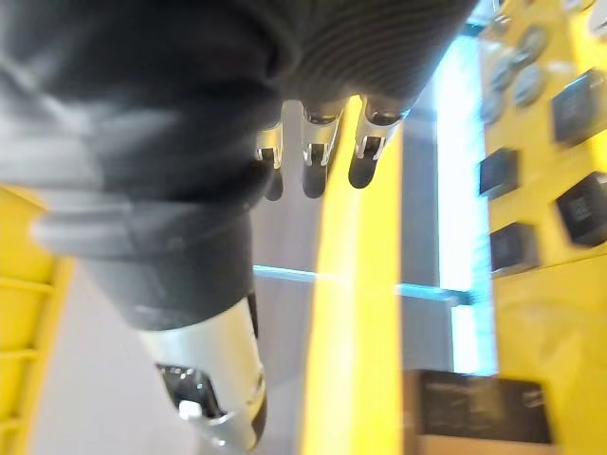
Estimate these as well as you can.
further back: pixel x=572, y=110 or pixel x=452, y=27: pixel x=572, y=110
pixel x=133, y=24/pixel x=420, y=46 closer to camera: pixel x=133, y=24
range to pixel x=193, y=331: 0.082 meters
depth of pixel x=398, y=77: 0.076 meters
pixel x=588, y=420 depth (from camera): 0.459 meters
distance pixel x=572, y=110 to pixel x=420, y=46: 0.719 meters
